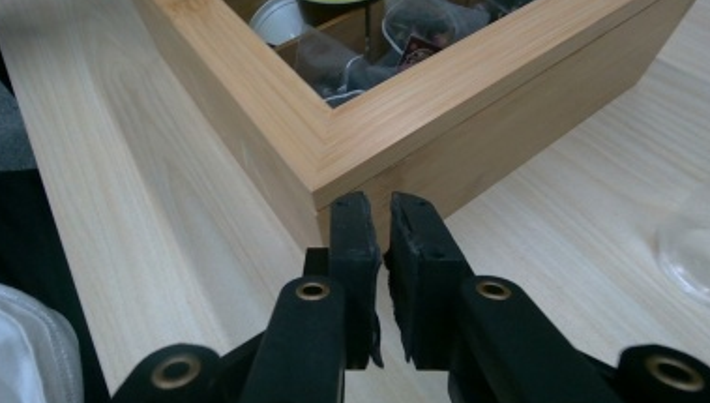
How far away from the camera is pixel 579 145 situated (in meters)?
0.234

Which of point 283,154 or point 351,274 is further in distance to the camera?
point 283,154

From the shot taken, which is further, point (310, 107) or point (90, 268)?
point (90, 268)

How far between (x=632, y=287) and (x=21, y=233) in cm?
38.6

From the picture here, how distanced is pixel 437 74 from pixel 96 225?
0.194 m

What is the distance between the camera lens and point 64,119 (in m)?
0.262

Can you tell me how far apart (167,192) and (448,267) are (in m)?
0.196

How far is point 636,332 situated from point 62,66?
0.389m

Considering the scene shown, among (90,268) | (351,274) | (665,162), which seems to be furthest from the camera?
(665,162)

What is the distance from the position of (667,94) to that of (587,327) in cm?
16.7

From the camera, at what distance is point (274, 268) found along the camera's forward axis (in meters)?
0.200

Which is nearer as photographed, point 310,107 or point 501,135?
point 310,107

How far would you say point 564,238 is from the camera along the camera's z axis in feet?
0.667

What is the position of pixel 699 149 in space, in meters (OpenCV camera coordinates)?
(0.191, -0.029, 0.230)

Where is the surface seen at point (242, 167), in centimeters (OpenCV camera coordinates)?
(-6.4, -1.9, 22.8)

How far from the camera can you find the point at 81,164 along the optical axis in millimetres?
241

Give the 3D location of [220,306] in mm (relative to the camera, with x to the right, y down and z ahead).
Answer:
(-64, 49, 190)

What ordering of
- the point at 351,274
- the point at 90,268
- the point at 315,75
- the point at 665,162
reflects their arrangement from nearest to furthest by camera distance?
the point at 351,274 < the point at 315,75 < the point at 90,268 < the point at 665,162

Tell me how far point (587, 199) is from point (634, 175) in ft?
0.108

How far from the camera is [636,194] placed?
0.215 meters

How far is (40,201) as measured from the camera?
1.002 feet

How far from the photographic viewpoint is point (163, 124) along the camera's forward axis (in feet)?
0.837

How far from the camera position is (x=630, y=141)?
234mm
